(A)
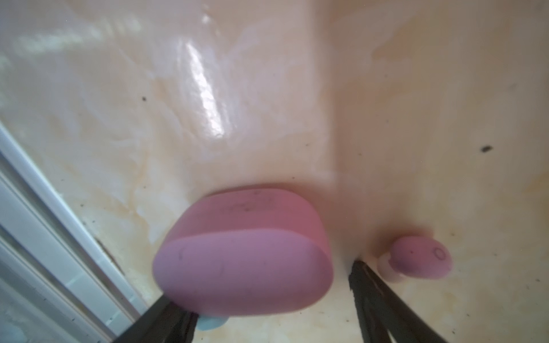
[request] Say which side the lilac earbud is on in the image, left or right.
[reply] Right
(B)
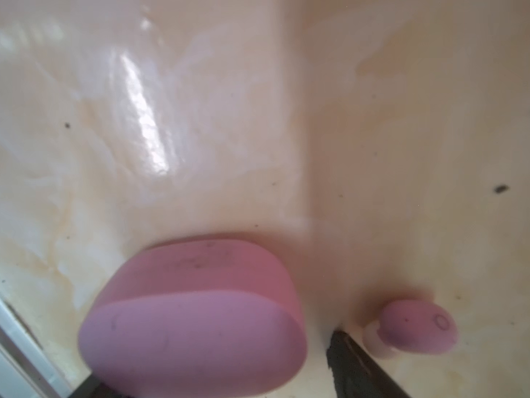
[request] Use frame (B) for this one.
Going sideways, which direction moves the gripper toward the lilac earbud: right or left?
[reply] Right
